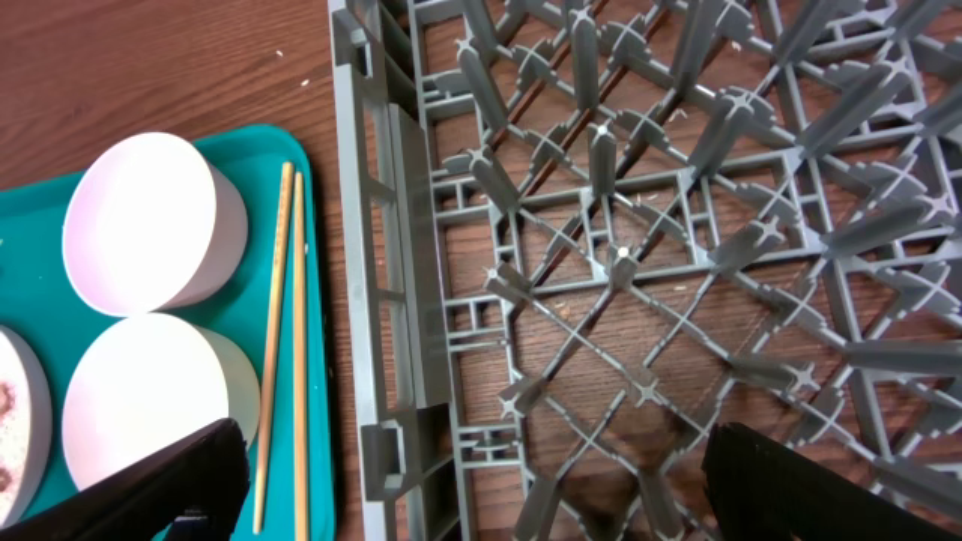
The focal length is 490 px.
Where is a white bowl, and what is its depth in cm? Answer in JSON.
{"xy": [155, 224], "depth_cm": 34.0}
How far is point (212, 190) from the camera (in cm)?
29.8
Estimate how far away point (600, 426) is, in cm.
25.5
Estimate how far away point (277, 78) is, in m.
0.36
